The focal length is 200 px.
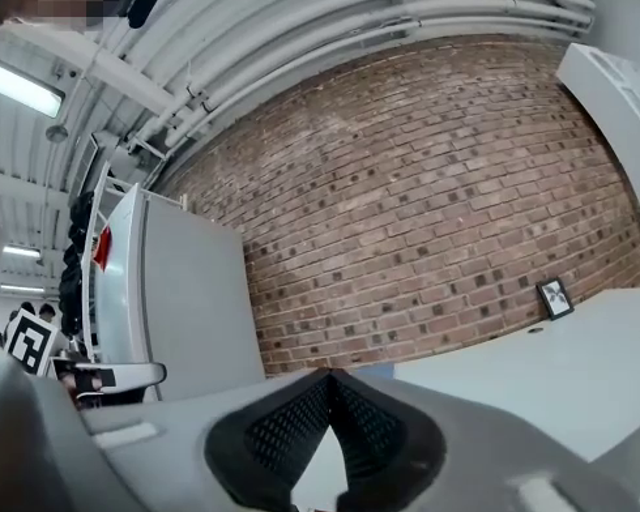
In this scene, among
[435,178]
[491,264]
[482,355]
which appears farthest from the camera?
[435,178]

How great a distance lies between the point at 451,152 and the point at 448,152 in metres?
0.012

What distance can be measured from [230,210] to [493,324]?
4.690 ft

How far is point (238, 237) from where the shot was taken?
965 mm

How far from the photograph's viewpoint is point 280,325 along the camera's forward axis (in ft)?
2.927

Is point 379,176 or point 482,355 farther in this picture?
point 379,176

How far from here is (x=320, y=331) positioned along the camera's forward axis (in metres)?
0.810

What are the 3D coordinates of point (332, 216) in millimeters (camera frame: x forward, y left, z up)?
(878, -54, 180)

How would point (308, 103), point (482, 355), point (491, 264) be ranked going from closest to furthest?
point (482, 355) < point (491, 264) < point (308, 103)

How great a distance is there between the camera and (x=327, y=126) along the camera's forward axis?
0.983 metres

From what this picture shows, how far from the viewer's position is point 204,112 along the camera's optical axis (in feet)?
3.741

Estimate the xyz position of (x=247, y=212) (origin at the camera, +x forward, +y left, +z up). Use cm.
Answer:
(109.3, 41.2, 25.2)

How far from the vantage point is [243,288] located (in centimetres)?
89.0

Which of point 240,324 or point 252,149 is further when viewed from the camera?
point 252,149

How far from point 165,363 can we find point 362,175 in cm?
101.1

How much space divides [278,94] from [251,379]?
1.743m

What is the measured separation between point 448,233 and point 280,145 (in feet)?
3.303

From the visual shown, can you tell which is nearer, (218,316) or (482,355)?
(482,355)

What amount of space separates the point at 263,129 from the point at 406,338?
56.81 inches

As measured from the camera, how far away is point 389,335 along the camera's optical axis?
0.697 meters

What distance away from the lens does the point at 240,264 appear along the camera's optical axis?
92.0cm

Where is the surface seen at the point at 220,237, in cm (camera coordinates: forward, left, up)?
(84.1, 44.7, 8.9)

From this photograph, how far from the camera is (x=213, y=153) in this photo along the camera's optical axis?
1368 millimetres
